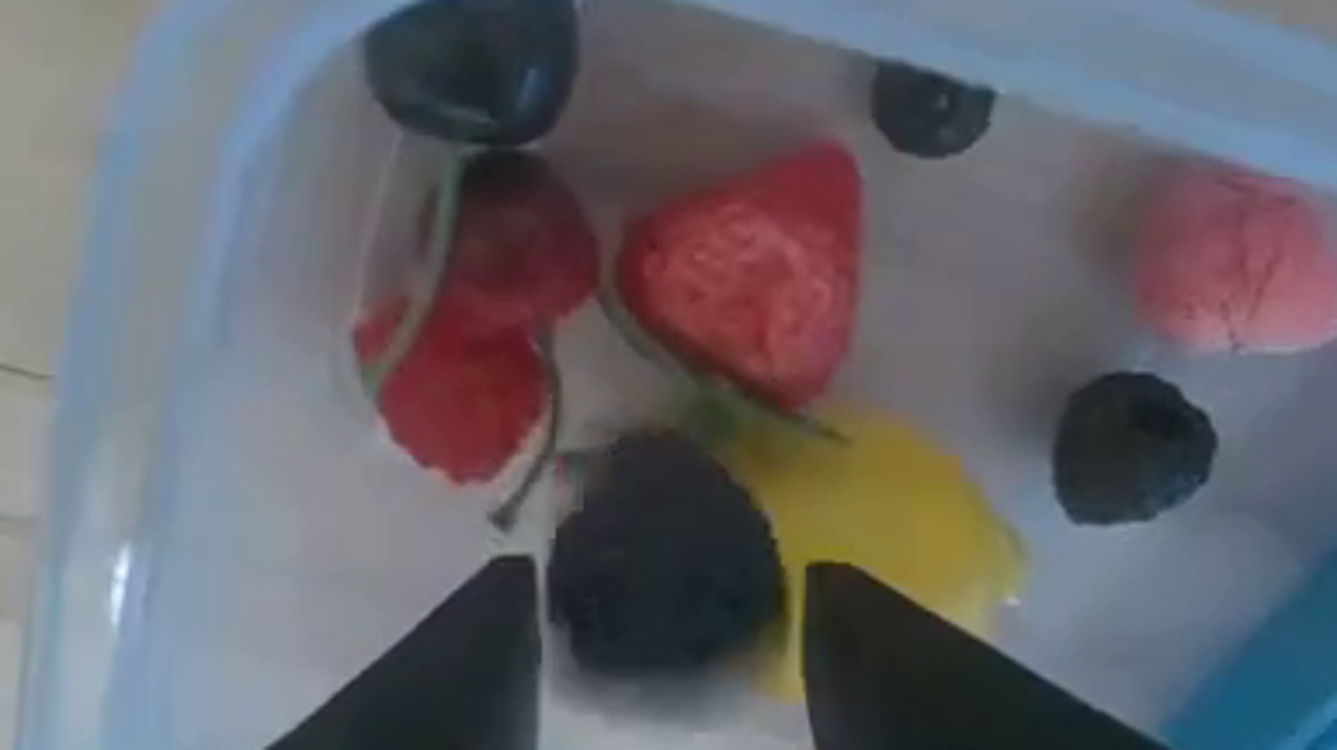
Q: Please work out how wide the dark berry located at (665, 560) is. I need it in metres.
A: Roughly 0.022 metres.
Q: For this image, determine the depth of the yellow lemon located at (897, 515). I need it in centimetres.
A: Depth: 15.8 centimetres.
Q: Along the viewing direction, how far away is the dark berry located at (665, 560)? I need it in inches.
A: Its depth is about 4.1 inches.
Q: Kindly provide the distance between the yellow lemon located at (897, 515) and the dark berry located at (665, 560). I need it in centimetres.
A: They're about 6.5 centimetres apart.
